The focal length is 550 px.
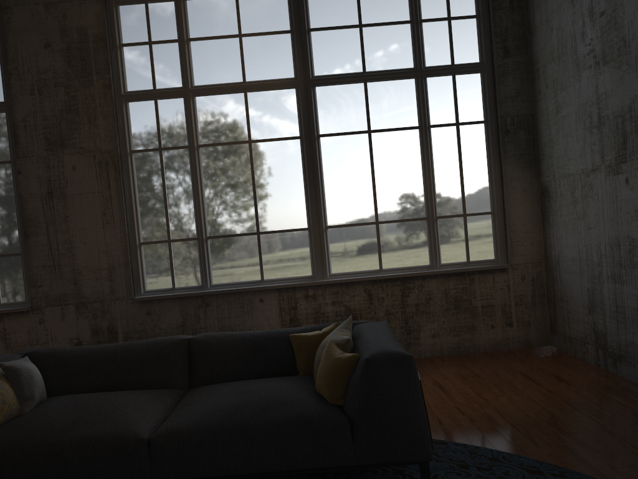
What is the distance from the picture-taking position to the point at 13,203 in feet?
20.4

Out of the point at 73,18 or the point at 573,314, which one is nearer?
the point at 573,314

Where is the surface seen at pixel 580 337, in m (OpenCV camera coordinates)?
(2.65, 0.81, 5.59)

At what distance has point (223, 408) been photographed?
3.08 meters

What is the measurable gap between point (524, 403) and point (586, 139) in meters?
2.52

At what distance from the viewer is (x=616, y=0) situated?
4.48 meters

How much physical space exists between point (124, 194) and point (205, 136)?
1122mm

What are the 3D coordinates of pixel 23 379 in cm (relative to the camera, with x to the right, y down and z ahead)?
(-176, 73, 329)

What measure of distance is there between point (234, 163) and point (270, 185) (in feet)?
1.56

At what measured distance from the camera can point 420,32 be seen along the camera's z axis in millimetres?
6226

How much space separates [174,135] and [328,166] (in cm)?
177

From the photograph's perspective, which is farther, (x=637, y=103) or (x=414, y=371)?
(x=637, y=103)

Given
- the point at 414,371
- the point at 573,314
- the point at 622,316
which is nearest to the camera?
the point at 414,371

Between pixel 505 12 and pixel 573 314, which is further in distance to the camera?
pixel 505 12

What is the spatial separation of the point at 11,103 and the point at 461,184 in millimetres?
5097

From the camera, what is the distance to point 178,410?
10.5ft

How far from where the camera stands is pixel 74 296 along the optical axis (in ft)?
20.3

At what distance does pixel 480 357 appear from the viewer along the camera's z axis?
19.8 ft

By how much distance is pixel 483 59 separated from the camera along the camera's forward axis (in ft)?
20.5

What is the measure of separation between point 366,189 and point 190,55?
8.16 feet

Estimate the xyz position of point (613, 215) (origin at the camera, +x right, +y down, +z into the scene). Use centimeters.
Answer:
(256, -36, 480)

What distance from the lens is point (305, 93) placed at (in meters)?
6.22

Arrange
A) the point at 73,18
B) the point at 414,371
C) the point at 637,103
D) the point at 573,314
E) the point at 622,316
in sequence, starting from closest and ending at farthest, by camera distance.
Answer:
the point at 414,371 < the point at 637,103 < the point at 622,316 < the point at 573,314 < the point at 73,18
